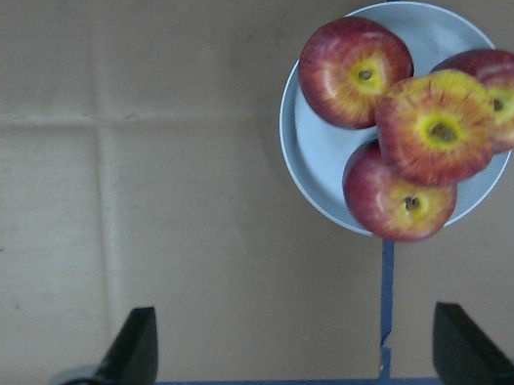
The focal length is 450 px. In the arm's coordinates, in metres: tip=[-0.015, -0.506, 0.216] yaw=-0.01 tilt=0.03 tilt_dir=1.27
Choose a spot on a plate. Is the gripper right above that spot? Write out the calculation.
Plate: at (310, 152)
Where the gripper would land: (273, 204)
Gap right in the image ≈ 0.031 m
Gap up in the image ≈ 0.043 m
Image right, in the arm's axes = (cos(yaw), sin(yaw)) = (cos(-0.01), sin(-0.01)) = (1.000, -0.010)
Image up, in the arm's axes = (-sin(yaw), cos(yaw)) = (0.010, 1.000)
Move = gap right × image right + gap up × image up = 0.031 × (1.000, -0.010) + 0.043 × (0.010, 1.000) = (0.031, 0.043) m
Goal = tip + move = (-0.015, -0.506) + (0.031, 0.043) = (0.016, -0.463) m
Distance to move = √(0.031² + 0.043²) = 0.053 m
Lined up (within 0.02 m)? 0.053 ≥ 0.02, so no
